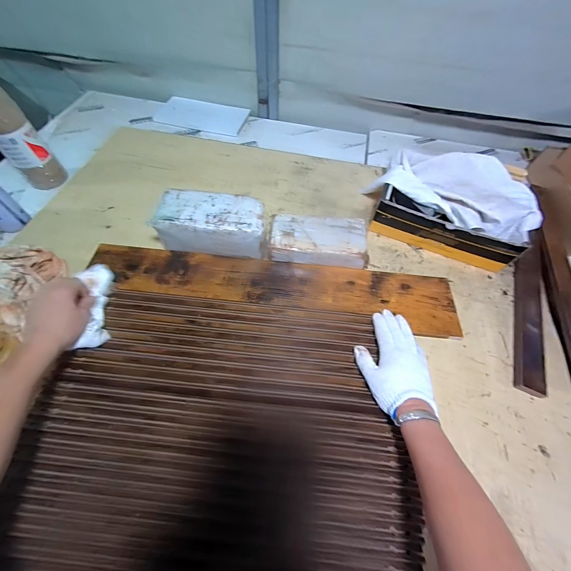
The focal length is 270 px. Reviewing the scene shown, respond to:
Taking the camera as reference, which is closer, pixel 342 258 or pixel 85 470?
pixel 85 470

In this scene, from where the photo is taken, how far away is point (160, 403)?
1.322 ft

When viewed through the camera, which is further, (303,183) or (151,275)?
(303,183)

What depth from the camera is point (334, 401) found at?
1.364 feet

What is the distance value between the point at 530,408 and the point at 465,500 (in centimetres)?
31.6

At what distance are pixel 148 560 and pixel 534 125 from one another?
133.0 centimetres

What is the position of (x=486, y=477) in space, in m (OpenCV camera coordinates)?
(0.300, 0.287, 0.402)

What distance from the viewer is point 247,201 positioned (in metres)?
0.549

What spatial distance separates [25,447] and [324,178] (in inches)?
31.35

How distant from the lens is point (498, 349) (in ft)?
1.684

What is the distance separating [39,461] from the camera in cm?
35.4

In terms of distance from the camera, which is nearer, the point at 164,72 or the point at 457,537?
the point at 457,537

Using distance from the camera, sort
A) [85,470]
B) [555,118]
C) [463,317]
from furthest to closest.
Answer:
[555,118] → [463,317] → [85,470]

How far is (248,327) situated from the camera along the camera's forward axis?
47.7 centimetres

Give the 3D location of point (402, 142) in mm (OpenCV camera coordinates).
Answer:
(381, -467, 878)

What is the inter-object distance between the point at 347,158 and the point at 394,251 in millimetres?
382

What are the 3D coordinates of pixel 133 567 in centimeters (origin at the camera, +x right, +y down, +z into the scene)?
(-17.2, 32.1, 30.5)

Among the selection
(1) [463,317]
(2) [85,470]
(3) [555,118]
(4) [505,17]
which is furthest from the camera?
(3) [555,118]

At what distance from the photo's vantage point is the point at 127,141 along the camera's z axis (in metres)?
0.784

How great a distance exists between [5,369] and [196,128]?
812mm

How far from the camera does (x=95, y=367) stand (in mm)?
422

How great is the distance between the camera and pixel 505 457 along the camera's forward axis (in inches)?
16.55

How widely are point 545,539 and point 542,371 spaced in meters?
0.250
